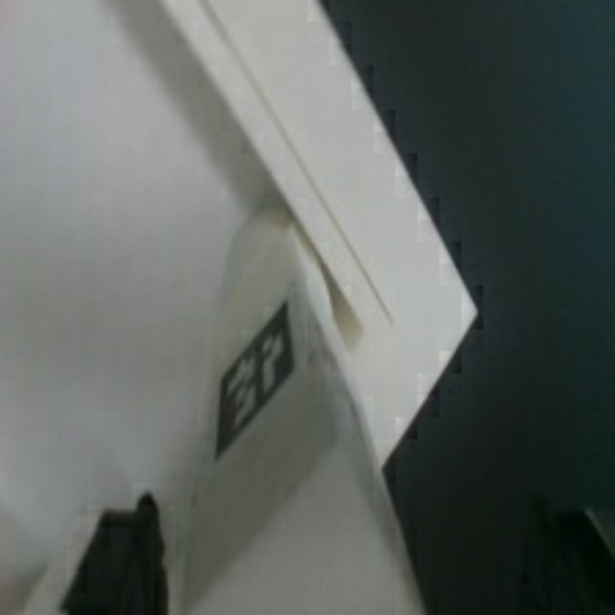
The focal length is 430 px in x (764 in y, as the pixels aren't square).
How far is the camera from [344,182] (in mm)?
124

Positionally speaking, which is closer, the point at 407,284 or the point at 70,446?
the point at 407,284

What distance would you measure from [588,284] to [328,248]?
121 mm

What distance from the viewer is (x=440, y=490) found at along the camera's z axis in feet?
0.628

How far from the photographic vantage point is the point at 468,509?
197mm

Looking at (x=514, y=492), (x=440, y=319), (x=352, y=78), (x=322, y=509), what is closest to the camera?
(x=322, y=509)

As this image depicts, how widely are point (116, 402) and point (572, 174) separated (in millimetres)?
177

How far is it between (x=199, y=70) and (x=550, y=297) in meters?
0.145

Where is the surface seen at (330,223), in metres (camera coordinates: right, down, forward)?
(0.006, -0.013, 0.126)

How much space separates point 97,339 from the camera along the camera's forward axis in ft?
0.493

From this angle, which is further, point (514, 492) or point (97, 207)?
point (514, 492)

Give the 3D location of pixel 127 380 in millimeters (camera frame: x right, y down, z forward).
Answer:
(-66, 16, 155)

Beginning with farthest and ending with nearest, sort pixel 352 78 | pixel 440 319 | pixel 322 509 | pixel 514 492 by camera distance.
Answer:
pixel 514 492 → pixel 440 319 → pixel 352 78 → pixel 322 509

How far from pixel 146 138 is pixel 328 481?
0.332ft

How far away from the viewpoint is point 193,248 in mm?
148

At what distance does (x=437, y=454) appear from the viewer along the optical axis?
0.614ft

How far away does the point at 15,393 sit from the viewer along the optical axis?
150 mm

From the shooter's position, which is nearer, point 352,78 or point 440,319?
point 352,78

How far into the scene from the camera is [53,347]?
14.8 cm

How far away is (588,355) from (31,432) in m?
0.222

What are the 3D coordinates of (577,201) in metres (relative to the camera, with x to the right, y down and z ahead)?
(0.104, -0.022, 0.170)

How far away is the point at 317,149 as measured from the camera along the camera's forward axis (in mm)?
121

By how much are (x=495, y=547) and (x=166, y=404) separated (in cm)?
15.3
